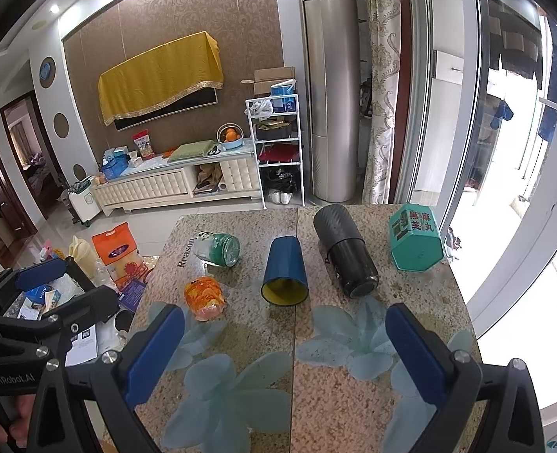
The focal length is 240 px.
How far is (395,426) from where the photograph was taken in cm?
22.0

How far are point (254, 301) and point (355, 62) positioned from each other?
149.0 cm

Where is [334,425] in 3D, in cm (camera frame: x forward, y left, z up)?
(24.1, -7.5, -27.4)

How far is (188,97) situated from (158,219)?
1.086m

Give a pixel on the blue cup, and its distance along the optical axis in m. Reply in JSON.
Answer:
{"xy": [284, 270], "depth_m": 0.373}

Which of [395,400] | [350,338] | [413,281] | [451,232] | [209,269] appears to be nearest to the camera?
[395,400]

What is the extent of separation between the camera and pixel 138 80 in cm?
147.6

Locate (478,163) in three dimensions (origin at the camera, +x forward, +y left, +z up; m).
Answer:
(1.342, -1.543, 0.512)

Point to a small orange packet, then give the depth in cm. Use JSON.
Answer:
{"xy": [205, 298], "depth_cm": 36.7}

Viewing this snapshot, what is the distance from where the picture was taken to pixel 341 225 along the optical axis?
428mm

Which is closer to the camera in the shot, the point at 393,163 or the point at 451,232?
the point at 451,232

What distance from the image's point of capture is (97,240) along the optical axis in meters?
0.720

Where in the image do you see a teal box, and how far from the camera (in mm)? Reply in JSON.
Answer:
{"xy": [415, 241], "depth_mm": 371}

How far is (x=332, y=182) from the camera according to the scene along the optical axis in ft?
5.587

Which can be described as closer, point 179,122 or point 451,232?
point 451,232

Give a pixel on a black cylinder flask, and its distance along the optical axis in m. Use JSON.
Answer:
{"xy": [346, 252], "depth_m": 0.391}

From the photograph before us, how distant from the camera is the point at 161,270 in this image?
1.643 feet

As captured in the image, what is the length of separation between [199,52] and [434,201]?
2.157 meters

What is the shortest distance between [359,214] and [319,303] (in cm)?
26.1

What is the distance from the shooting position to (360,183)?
71.70 inches

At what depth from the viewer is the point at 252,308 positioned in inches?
16.09

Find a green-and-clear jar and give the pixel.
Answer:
(218, 249)

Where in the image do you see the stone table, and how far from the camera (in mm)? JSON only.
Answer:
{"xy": [334, 400], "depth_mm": 270}
